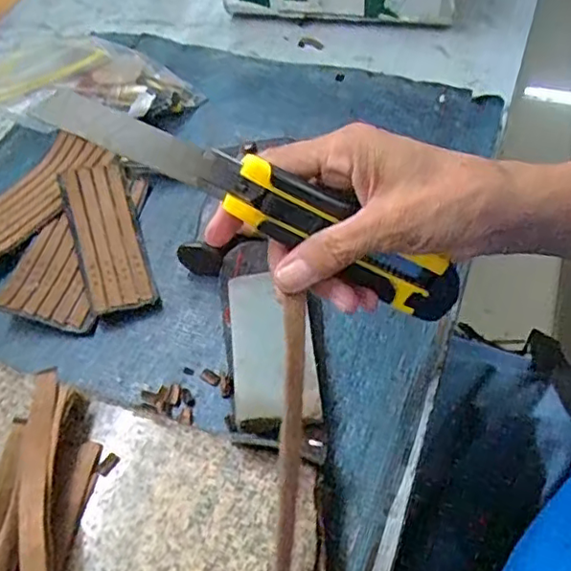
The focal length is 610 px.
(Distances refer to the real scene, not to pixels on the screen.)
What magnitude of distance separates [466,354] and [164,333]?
0.276 metres

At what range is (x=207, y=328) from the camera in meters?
0.410

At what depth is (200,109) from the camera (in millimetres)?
521

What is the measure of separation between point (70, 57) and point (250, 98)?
150 millimetres

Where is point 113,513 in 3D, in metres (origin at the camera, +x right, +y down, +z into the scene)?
(-0.091, 0.120, 0.321)

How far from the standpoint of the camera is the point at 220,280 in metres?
0.426

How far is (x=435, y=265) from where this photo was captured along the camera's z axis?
31.7cm

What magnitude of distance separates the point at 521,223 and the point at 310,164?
10.2 cm

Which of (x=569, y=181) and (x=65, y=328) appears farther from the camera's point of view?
(x=65, y=328)

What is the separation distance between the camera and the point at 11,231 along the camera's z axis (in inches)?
17.83

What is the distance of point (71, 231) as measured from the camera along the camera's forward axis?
0.452m

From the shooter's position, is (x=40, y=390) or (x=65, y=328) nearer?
(x=40, y=390)

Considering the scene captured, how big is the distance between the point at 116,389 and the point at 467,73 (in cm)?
38.3

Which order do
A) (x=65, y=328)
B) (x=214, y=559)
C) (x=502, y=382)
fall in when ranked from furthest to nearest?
(x=502, y=382), (x=65, y=328), (x=214, y=559)

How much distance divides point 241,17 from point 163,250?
0.263m

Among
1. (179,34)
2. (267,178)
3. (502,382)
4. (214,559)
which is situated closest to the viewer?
(267,178)

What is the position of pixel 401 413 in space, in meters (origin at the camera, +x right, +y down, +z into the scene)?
(0.070, 0.077, 0.365)

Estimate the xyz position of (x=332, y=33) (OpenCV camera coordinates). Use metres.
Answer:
(0.043, -0.226, 0.546)

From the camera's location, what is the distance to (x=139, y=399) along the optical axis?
386 millimetres

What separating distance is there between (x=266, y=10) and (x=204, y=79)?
91 mm

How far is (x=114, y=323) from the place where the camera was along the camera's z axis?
16.42 inches

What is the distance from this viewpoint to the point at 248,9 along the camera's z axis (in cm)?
56.2

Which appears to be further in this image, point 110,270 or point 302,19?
point 302,19
